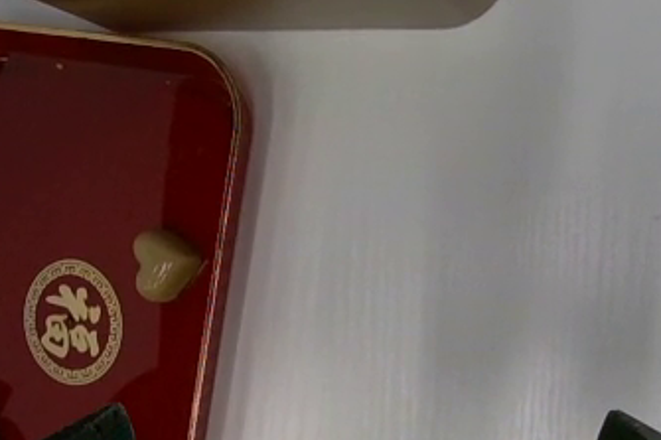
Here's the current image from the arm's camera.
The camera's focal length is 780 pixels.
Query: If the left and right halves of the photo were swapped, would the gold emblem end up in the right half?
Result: yes
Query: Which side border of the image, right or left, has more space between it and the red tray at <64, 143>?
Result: right
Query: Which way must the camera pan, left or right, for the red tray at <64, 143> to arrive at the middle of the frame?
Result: left
